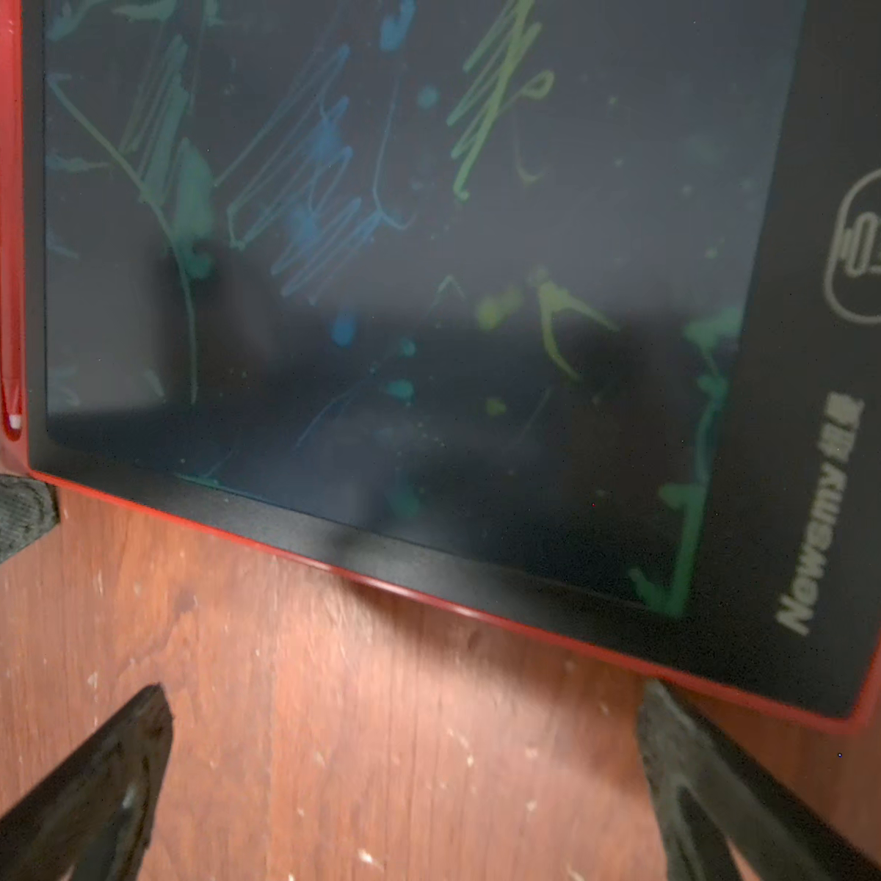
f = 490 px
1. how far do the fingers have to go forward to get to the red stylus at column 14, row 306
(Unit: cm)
8.3 cm
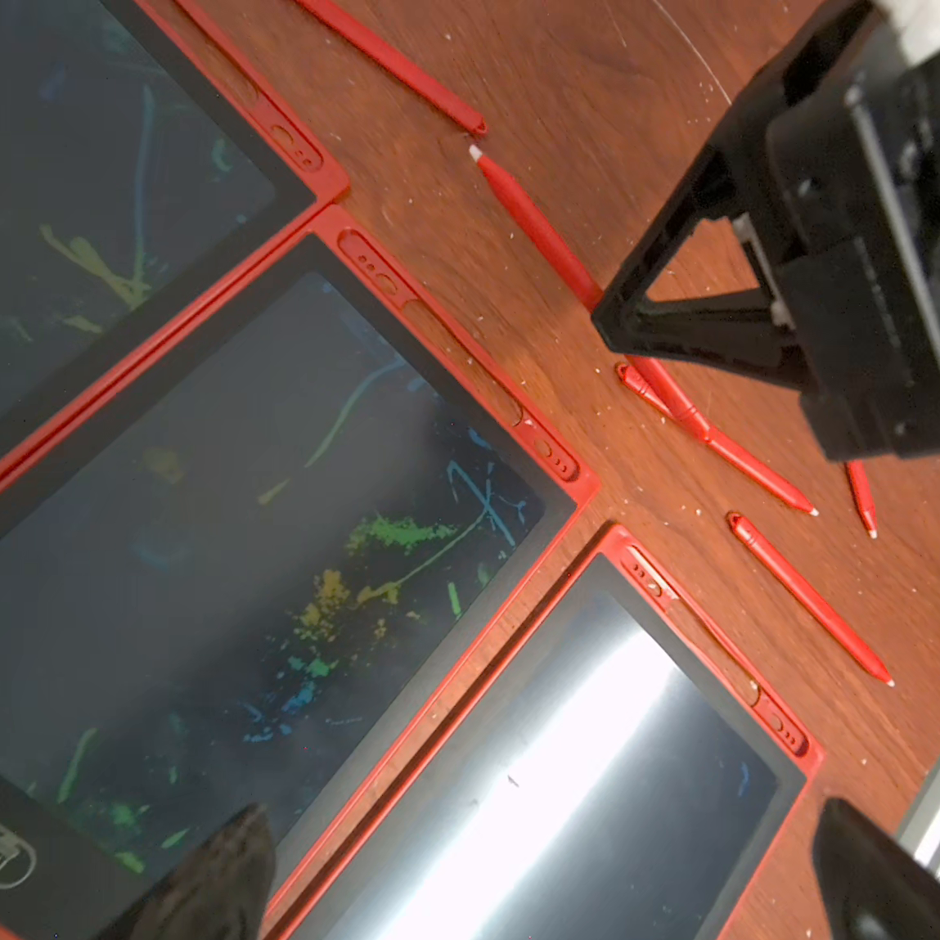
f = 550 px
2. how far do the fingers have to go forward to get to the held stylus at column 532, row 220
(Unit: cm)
19.0 cm
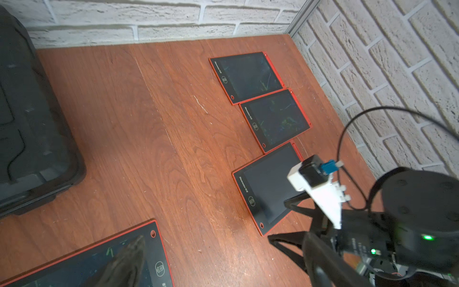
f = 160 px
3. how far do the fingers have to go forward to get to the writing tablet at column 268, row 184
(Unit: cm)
24.4 cm
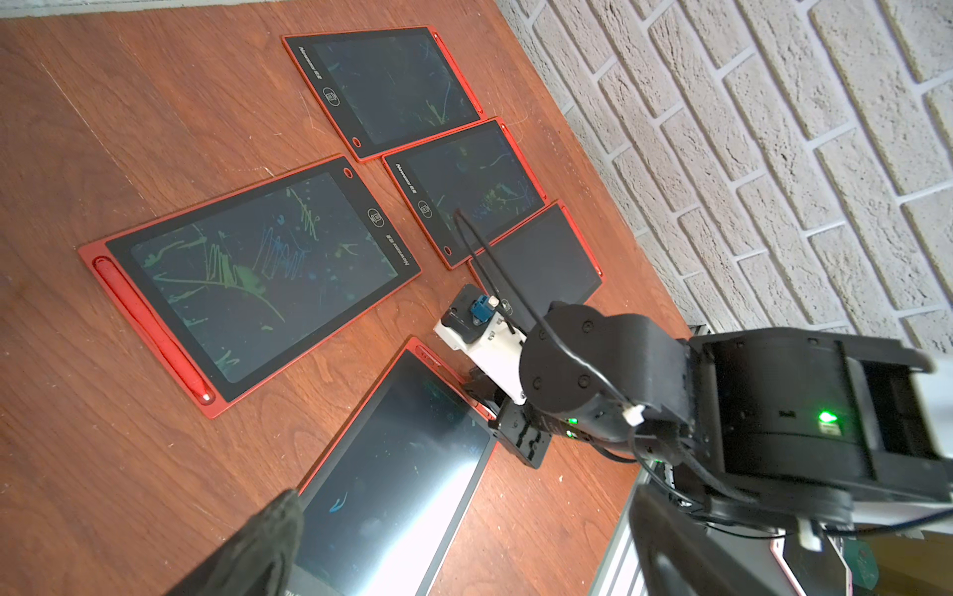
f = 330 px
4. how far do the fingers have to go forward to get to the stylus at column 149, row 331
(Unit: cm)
14.4 cm
